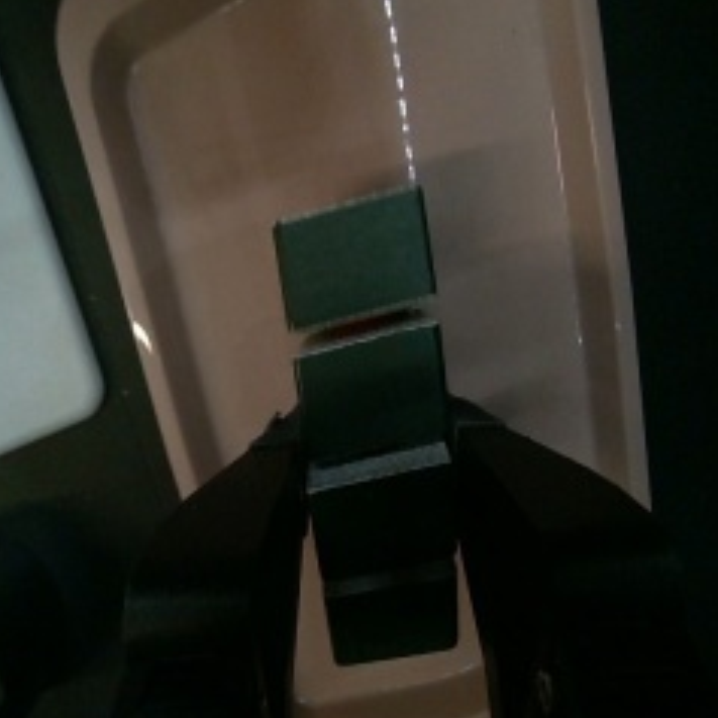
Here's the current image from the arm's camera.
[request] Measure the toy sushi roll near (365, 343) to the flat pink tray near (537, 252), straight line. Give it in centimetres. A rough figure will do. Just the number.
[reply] 9
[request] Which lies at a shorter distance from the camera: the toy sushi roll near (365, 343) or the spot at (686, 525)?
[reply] toy sushi roll near (365, 343)
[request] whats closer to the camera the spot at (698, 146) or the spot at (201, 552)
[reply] spot at (201, 552)
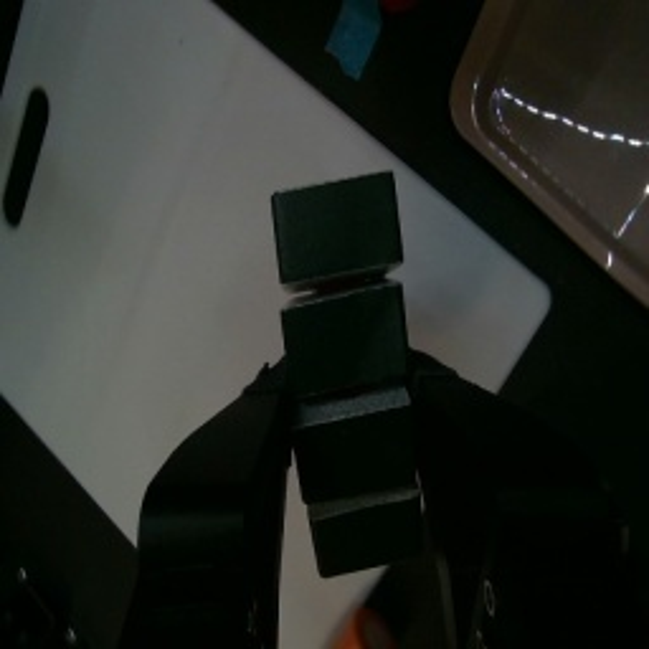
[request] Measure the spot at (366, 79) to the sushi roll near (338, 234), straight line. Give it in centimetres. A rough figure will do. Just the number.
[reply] 15
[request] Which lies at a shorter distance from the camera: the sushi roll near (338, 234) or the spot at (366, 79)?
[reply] sushi roll near (338, 234)
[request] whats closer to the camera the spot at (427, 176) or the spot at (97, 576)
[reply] spot at (427, 176)
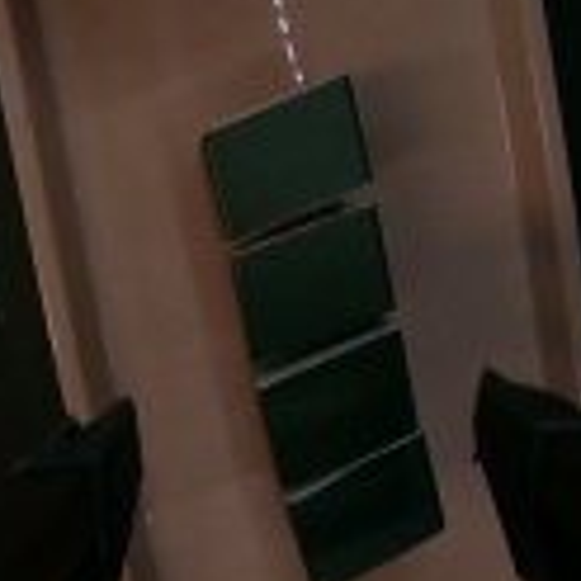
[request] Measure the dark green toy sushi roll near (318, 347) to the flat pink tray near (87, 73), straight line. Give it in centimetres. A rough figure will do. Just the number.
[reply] 9
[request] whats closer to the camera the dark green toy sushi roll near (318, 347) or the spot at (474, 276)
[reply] dark green toy sushi roll near (318, 347)
